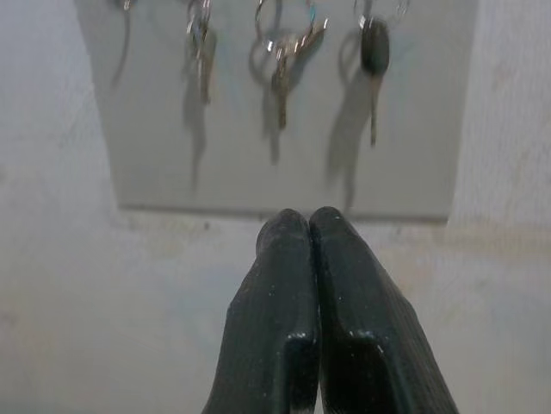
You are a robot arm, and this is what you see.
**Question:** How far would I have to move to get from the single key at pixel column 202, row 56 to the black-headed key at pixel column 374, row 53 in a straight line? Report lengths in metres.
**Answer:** 0.137

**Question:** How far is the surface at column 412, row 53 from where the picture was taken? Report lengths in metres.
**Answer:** 0.245

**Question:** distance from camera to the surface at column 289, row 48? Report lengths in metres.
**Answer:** 0.265

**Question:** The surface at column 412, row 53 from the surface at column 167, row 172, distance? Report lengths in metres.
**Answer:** 0.234

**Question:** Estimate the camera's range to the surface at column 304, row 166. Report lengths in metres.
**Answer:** 0.295

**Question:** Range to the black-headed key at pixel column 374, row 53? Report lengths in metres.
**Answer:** 0.250

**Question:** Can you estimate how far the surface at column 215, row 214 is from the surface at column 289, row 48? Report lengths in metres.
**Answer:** 0.163

